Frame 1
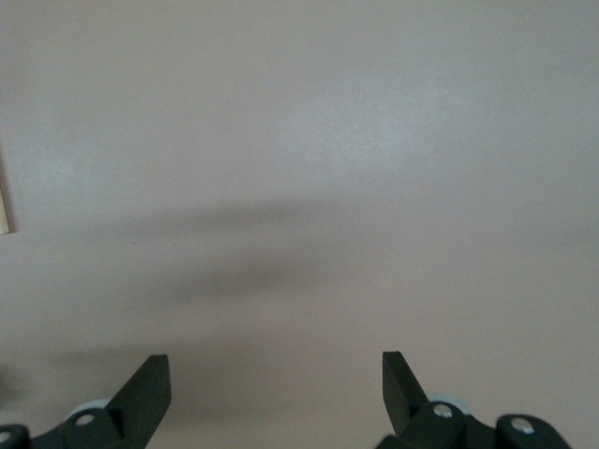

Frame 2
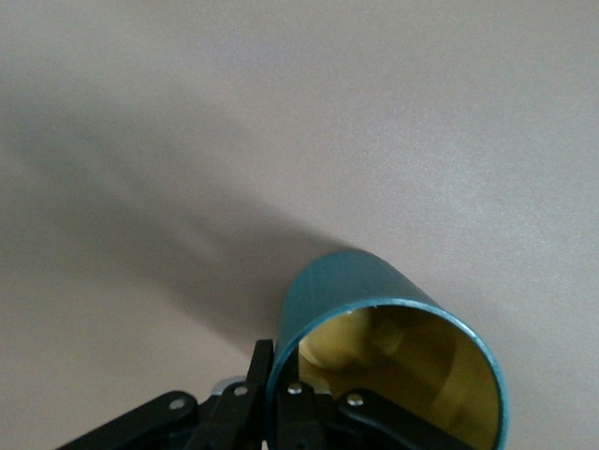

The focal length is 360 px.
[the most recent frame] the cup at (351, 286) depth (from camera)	14 cm
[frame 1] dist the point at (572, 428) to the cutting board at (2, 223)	92 cm
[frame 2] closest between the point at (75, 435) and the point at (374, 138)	the point at (374, 138)
